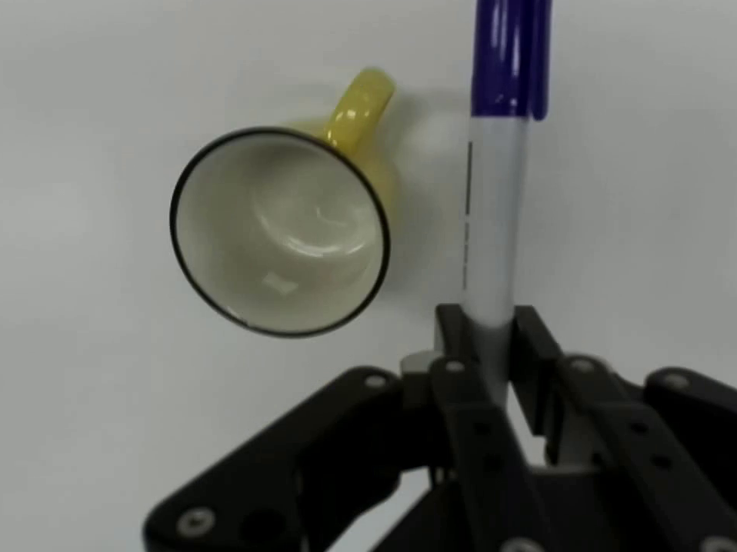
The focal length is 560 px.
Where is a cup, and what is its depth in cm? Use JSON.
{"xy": [283, 195], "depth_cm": 31.4}
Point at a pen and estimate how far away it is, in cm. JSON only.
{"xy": [509, 88], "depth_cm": 14.0}
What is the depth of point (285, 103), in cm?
30.2
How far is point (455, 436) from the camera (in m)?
0.096
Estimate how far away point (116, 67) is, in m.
0.306
